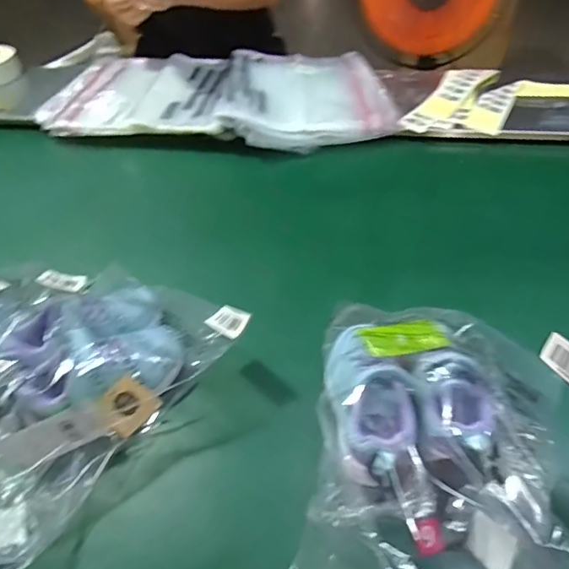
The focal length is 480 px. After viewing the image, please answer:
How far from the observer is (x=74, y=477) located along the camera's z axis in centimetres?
41.7

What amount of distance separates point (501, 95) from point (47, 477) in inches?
34.66

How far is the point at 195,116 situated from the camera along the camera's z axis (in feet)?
2.688

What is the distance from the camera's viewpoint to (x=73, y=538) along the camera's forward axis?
1.268 feet

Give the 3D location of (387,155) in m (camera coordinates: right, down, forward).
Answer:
(0.173, -0.215, 0.792)

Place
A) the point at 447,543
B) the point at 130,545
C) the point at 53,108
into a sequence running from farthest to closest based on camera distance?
the point at 53,108 → the point at 130,545 → the point at 447,543

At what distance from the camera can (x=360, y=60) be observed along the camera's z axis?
3.142ft

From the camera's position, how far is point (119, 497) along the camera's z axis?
0.415 meters

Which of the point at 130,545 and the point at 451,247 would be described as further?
the point at 451,247

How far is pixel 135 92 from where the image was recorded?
875mm

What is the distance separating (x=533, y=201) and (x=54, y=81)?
3.518 ft

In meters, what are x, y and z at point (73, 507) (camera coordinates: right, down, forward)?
(-0.171, 0.181, 0.388)

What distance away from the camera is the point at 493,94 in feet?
2.743

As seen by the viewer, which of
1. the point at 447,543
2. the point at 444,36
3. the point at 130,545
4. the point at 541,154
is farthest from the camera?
the point at 444,36

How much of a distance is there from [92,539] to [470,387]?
336mm

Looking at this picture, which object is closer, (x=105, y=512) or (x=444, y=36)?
(x=105, y=512)

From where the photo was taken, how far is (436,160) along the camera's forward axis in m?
0.796

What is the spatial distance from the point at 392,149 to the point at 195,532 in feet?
2.100

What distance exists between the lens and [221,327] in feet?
1.528

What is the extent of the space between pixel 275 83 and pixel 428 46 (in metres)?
0.387

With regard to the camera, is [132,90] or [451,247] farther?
[132,90]

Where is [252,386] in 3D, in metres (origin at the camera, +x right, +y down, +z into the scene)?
(-0.032, 0.104, 0.485)

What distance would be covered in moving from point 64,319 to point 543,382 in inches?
18.89
